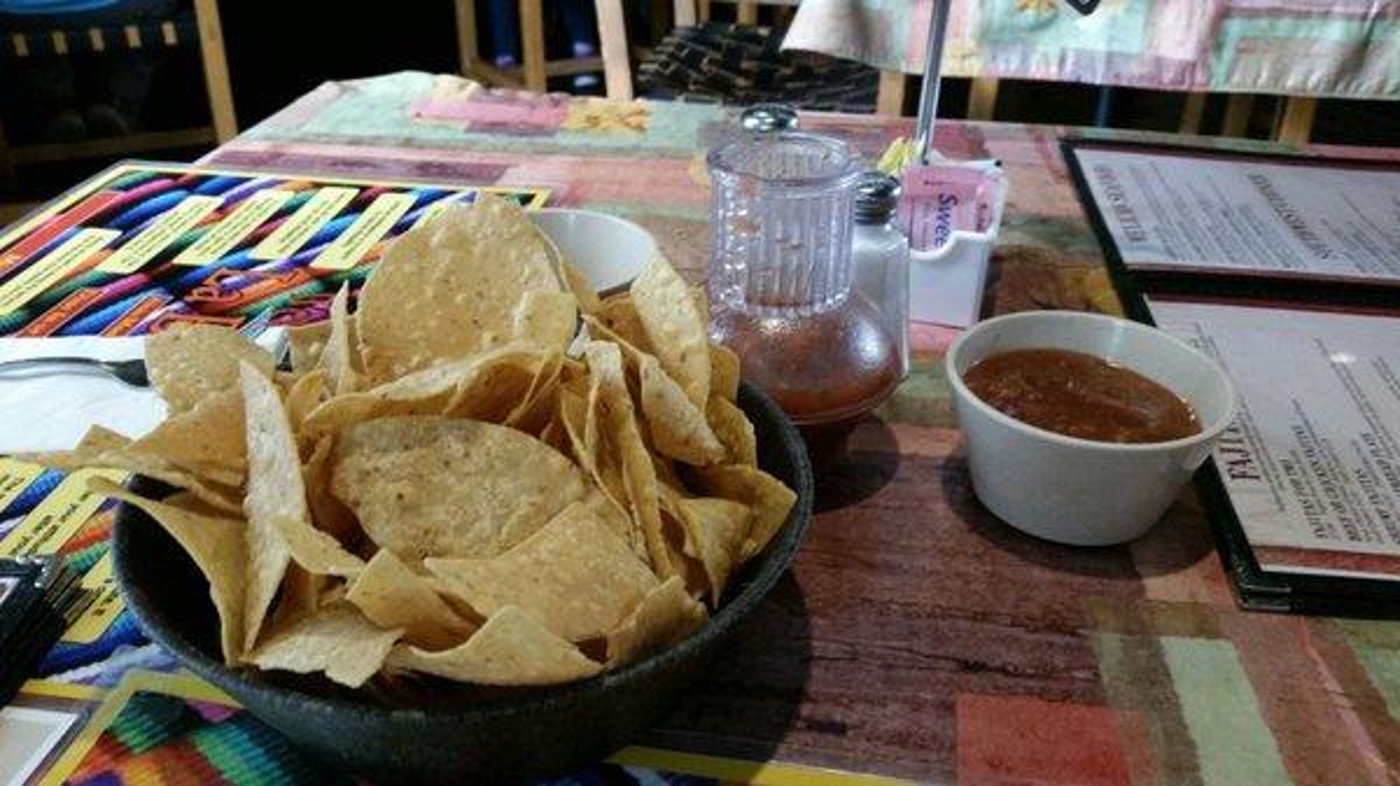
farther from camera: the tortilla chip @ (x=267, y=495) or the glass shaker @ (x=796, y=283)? glass shaker
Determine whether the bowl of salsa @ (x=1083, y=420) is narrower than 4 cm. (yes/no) no
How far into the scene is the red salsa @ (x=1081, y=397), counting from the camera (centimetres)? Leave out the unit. 65.4
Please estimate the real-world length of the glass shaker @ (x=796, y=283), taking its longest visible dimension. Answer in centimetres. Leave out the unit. 13.3
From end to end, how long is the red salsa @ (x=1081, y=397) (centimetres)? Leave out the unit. 9.4
